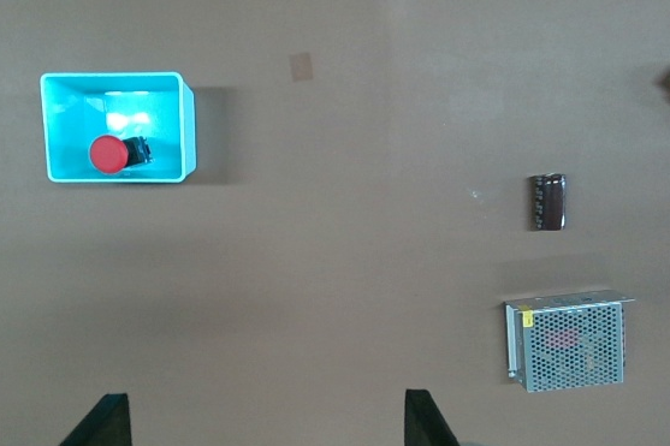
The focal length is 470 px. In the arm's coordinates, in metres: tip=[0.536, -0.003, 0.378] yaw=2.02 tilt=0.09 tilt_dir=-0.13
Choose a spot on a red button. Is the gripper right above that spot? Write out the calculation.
Red button: pixel (107, 149)
Going straight down, the gripper lands at: (307, 225)
Error right in the picture ≈ -0.194 m
Error up in the picture ≈ 0.090 m
Picture right, in the arm's axes = (cos(yaw), sin(yaw)) = (cos(2.02), sin(2.02)) = (-0.434, 0.901)
Picture up, in the arm's axes = (-sin(yaw), cos(yaw)) = (-0.901, -0.434)
Move = error right × picture right + error up × picture up = -0.194 × (-0.434, 0.901) + 0.090 × (-0.901, -0.434) = (0.003, -0.214) m
Goal = tip + move = (0.536, -0.003) + (0.003, -0.214) = (0.539, -0.217) m
Distance to move = √(0.003² + (-0.214)²) = 0.214 m
Lined up (within 0.02 m)? 0.214 ≥ 0.02, so no
